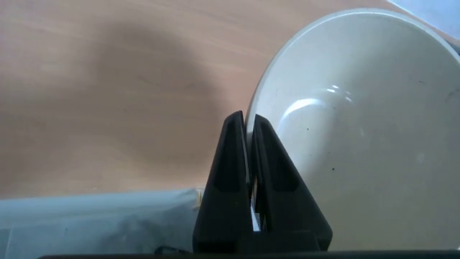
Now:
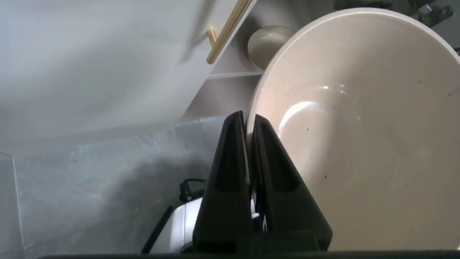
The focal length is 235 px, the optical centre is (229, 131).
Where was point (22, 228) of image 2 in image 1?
out of view
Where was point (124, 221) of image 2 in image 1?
out of view
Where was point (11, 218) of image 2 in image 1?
out of view
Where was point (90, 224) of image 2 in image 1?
out of view
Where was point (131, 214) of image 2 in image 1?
out of view
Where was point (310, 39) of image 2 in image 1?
moved
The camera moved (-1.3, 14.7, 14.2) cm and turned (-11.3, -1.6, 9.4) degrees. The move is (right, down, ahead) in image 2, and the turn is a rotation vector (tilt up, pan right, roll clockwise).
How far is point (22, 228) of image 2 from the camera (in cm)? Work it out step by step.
Match in image 1: out of view, so can't triangulate
Depth by eye ≈ 58.8 cm
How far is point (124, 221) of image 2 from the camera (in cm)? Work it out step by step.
Match in image 1: out of view, so can't triangulate
Depth by eye ≈ 69.8 cm
